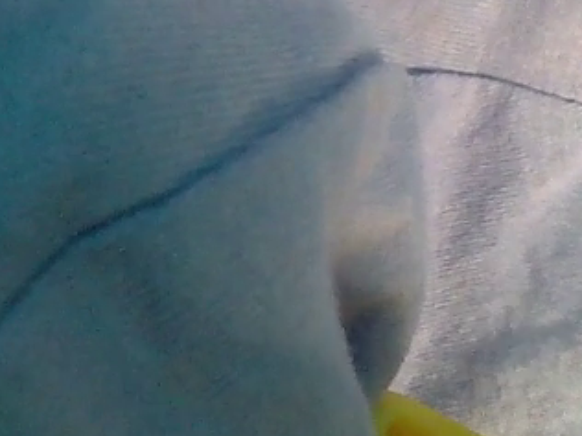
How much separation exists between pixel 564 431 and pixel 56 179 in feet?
0.293

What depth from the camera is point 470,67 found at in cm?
9.5

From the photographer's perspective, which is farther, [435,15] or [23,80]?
[435,15]

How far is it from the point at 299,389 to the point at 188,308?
0.039ft

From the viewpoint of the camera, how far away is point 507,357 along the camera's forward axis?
0.107 metres

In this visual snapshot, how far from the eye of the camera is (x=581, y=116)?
0.104m

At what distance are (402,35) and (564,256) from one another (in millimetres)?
44

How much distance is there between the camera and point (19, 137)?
61 mm

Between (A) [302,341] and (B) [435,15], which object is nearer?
(A) [302,341]

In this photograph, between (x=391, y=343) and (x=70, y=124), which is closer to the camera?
(x=70, y=124)

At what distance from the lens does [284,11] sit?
78 mm

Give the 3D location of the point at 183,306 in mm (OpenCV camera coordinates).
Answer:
(-9, 7, 62)

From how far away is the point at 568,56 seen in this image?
0.328 ft

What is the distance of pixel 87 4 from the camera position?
66 millimetres

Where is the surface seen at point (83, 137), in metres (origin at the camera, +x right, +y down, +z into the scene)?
(-0.018, -0.007, 0.063)

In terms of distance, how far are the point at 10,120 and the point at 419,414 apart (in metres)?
0.054

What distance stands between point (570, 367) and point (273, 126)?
68 mm

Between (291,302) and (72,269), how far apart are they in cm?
1.9

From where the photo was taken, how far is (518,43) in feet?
0.317

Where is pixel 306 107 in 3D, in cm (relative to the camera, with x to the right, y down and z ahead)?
(0.2, -1.2, 7.4)

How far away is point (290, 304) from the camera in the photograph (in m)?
0.066
